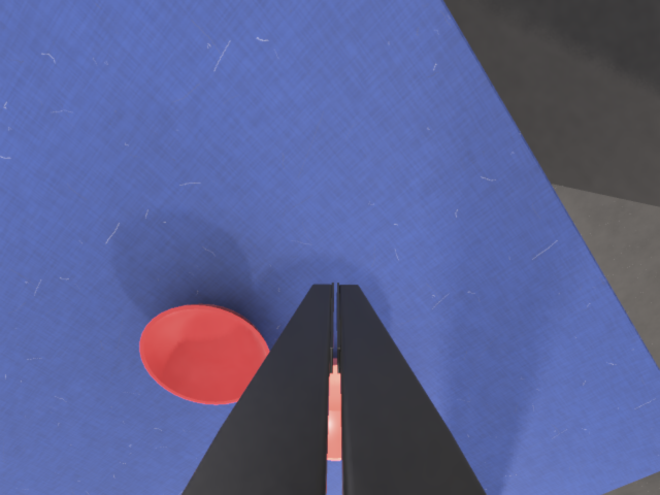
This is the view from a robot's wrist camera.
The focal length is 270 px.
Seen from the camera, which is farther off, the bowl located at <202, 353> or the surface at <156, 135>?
The bowl located at <202, 353>, it's more distant.

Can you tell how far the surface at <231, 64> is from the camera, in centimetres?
Roughly 15.0 centimetres.

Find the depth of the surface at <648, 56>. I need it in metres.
About 0.355 metres from the camera.

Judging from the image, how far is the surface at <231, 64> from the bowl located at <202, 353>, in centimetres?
Just about 20.8 centimetres.

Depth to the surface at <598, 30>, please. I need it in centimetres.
The camera is 38.3 centimetres from the surface at <598, 30>.

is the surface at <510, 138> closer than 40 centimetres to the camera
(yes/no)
Yes

